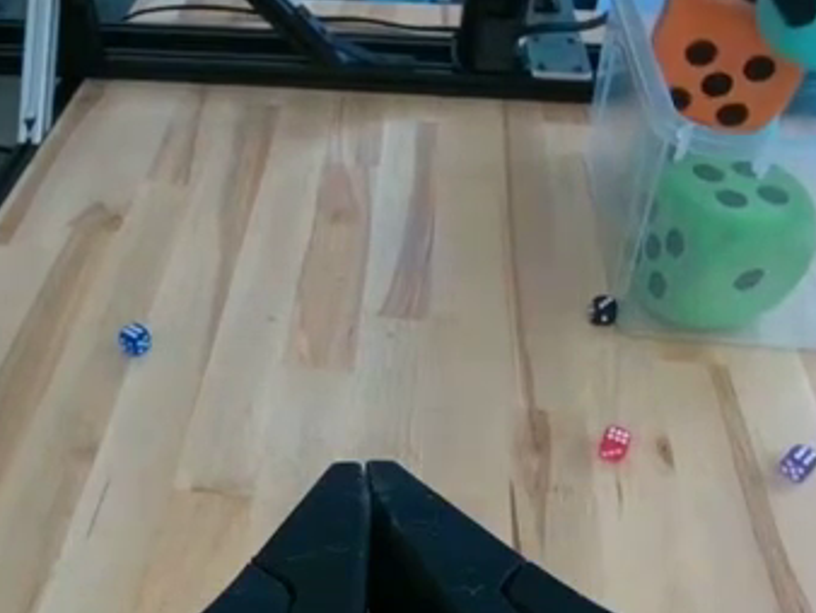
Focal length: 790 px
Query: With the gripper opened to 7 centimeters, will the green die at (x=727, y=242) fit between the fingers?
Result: No
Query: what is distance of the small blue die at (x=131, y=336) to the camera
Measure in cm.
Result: 47.5 centimeters
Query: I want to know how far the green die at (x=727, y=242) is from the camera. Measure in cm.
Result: 41.6 centimeters
